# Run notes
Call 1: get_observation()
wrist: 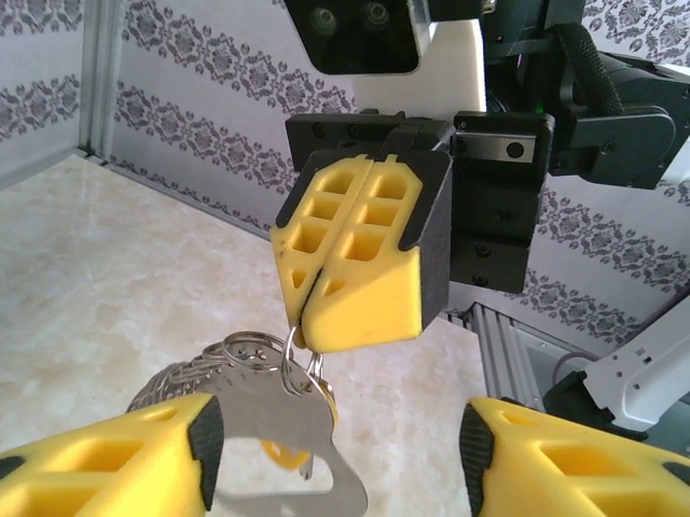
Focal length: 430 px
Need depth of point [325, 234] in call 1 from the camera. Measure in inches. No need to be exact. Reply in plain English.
Around 5 in.
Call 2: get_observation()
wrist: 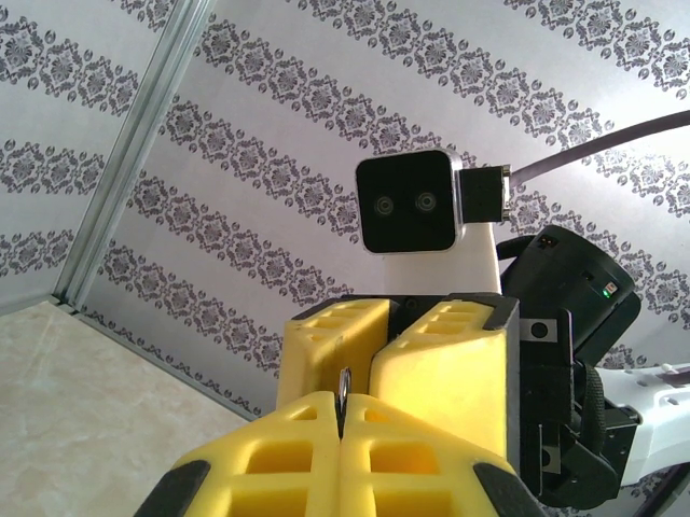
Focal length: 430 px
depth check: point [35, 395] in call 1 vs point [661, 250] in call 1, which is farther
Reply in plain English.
Looks like point [661, 250] in call 1.
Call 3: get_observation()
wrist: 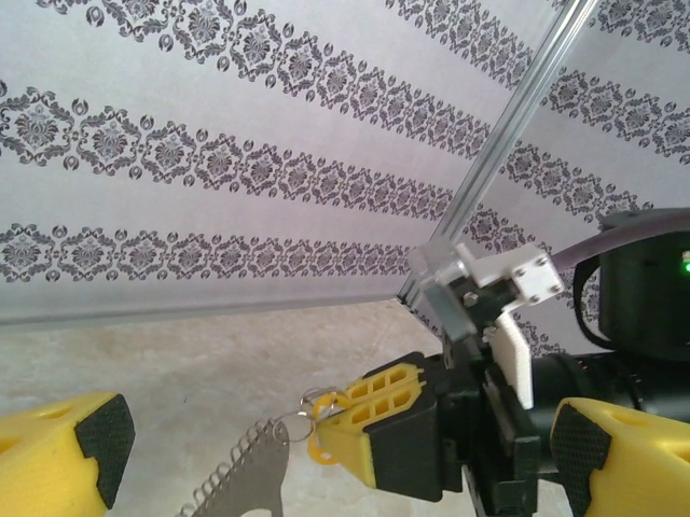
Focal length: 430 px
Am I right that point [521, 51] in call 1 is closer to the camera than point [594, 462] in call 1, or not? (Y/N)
N
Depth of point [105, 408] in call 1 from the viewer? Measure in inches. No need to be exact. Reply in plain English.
15 in.
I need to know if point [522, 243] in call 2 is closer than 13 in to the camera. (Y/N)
Y
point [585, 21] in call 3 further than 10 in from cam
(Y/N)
Y
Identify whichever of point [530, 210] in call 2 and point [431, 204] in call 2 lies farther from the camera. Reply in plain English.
That would be point [530, 210] in call 2.
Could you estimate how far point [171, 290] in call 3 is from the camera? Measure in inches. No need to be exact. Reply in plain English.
Looks like 22 in.
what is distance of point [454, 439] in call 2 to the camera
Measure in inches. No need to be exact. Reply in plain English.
I'd say 3 in.
